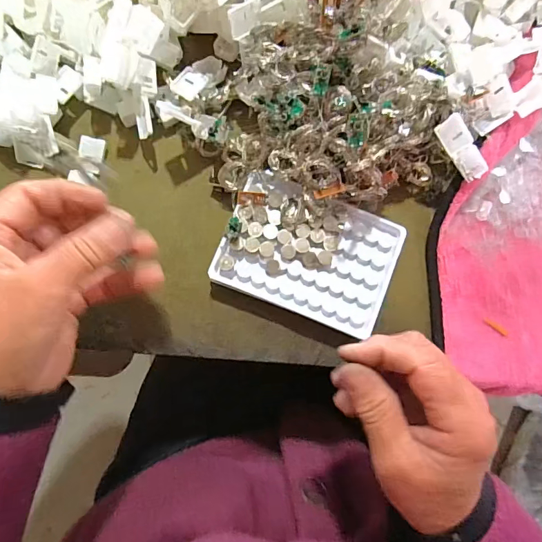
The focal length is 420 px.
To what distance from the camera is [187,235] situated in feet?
1.09

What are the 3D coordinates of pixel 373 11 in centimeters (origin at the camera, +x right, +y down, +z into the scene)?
(7.8, -19.5, 32.4)

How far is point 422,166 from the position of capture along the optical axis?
1.127 feet

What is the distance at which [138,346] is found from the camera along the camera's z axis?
31.4 centimetres

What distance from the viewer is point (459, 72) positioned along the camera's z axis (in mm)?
344

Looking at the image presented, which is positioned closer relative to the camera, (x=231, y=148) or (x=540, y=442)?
(x=231, y=148)

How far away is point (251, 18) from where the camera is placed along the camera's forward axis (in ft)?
1.04

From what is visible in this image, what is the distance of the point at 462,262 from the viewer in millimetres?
341

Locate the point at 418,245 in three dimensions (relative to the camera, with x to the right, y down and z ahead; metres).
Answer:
(0.122, -0.020, 0.345)

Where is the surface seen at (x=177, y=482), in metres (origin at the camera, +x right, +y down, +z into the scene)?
(-0.081, 0.186, 0.357)

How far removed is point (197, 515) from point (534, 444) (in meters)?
0.98

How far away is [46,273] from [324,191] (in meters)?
0.19

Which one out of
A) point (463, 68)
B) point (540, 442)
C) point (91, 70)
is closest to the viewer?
point (91, 70)

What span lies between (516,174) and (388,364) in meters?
0.23

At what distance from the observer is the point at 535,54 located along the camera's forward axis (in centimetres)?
34.5

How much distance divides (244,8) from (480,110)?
203 millimetres

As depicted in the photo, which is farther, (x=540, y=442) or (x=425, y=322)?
(x=540, y=442)

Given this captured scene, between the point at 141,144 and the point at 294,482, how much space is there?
0.31 metres

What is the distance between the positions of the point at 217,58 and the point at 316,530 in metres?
0.39

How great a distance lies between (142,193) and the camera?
0.34 meters

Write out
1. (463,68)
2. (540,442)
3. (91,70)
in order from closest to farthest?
(91,70) < (463,68) < (540,442)

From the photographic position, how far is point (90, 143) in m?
0.33
